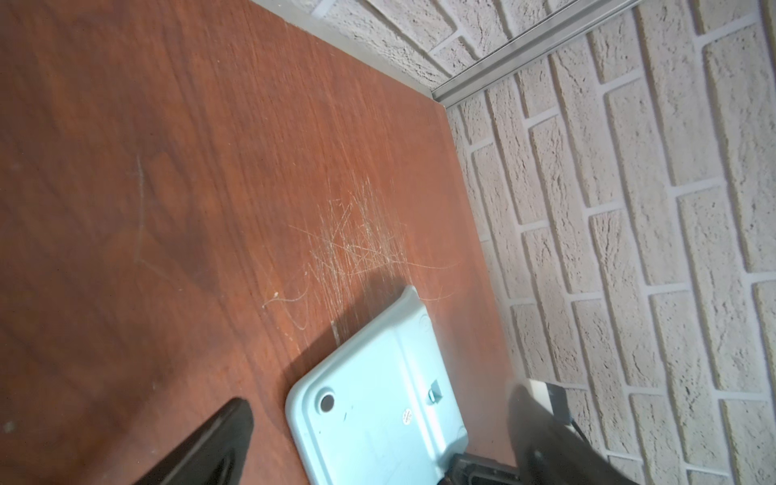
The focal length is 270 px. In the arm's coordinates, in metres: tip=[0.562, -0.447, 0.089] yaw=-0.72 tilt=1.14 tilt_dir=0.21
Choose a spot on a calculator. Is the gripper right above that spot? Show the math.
Calculator: at (370, 424)
Where the gripper would land: (269, 390)
Offset right in the image ≈ 0.069 m
Offset up in the image ≈ -0.024 m
Image right, in the arm's axes = (cos(yaw), sin(yaw)) = (cos(-0.72), sin(-0.72)) = (0.752, -0.659)
Image up, in the arm's axes = (-sin(yaw), cos(yaw)) = (0.659, 0.752)
Move = offset right * image right + offset up * image up = 0.069 * (0.752, -0.659) + (-0.024) * (0.659, 0.752) = (0.036, -0.064) m
Target = tip + move = (0.562, -0.447) + (0.036, -0.064) = (0.598, -0.511) m
Length of the move = sqrt(0.036^2 + (-0.064)^2) = 0.073 m
Lined up (within 0.02 m)? 0.073 >= 0.02, so no
